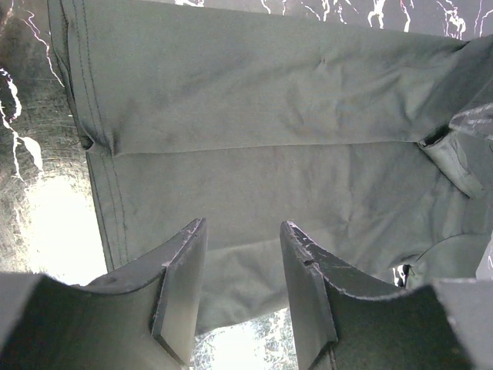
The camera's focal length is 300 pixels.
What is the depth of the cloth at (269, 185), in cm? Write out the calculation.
True size ≈ 31.7 cm
Edge pixels: (269, 312), (270, 16)
Size in the image = √((270 - 269)² + (312 - 16)²) = 296 px
Distance = focal length · true size / size in the image = 300 · 31.7 / 296 = 32.1 cm
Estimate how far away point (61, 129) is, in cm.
24.3
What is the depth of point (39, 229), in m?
0.248
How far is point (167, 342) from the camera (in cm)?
8.2
